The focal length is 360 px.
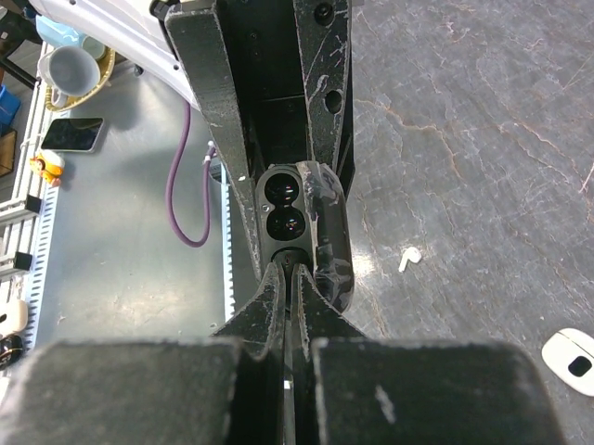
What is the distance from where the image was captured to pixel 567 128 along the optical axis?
15.68 inches

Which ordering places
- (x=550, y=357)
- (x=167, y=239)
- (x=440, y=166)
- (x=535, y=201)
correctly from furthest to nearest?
(x=167, y=239)
(x=440, y=166)
(x=535, y=201)
(x=550, y=357)

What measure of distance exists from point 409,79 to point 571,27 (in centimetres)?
19.0

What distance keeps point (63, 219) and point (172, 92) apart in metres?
0.293

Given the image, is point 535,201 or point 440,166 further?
point 440,166

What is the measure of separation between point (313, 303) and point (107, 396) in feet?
0.242

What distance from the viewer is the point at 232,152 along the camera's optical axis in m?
0.159

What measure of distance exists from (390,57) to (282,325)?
1.681 ft

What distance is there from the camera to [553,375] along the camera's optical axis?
0.335m

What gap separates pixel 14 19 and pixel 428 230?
1.428 m

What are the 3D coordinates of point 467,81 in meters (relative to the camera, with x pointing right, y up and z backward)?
(0.218, 0.181, -0.457)

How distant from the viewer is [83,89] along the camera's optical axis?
0.660 meters

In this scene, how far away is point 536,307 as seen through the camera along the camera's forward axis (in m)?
0.356

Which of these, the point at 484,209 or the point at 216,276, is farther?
the point at 216,276

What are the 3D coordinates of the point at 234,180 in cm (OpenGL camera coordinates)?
(-2.7, 1.9, -16.1)

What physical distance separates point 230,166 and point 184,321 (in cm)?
37.8

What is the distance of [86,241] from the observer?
59.2cm

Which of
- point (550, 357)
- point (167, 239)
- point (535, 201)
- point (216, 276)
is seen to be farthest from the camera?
point (167, 239)

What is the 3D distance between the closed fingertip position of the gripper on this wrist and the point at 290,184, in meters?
0.038

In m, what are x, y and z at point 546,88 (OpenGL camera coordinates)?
(0.293, 0.158, -0.420)

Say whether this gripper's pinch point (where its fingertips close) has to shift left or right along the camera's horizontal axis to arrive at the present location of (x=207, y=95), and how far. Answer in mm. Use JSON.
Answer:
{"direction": "left", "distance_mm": 35}

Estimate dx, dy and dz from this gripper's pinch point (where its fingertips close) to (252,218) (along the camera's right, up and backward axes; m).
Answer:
(-0.017, 0.023, -0.013)

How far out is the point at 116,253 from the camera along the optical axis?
0.561m

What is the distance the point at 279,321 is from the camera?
9.0 centimetres

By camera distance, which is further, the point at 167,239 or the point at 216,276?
the point at 167,239

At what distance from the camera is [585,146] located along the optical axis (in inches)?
15.22

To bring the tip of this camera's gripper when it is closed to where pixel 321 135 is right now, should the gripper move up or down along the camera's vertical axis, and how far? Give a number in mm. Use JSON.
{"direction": "up", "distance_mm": 58}
